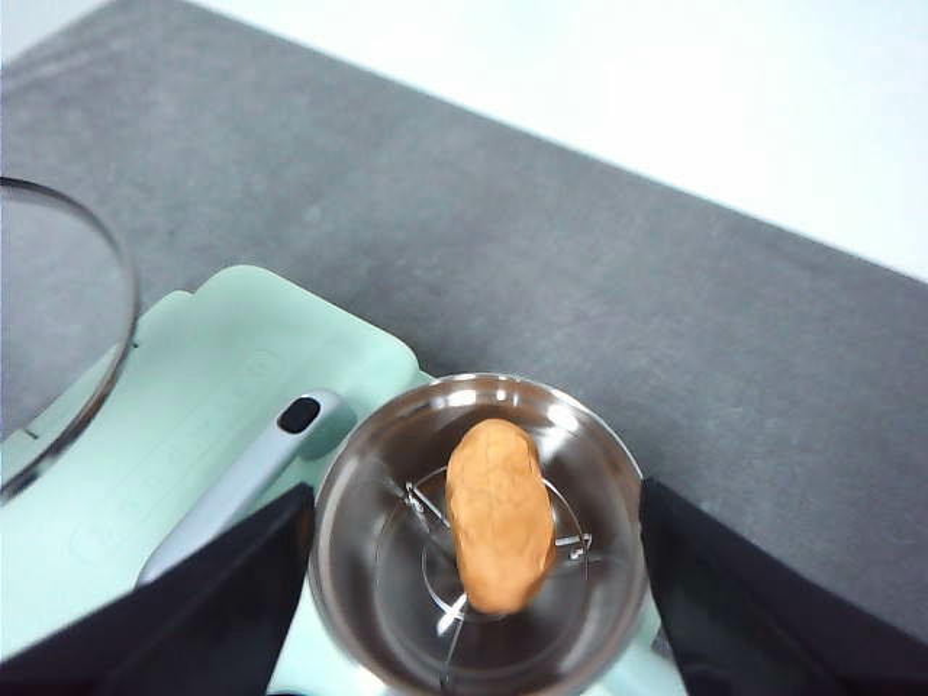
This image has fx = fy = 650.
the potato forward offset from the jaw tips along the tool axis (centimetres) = 14.4
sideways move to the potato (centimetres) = right by 1.1
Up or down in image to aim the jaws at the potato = down
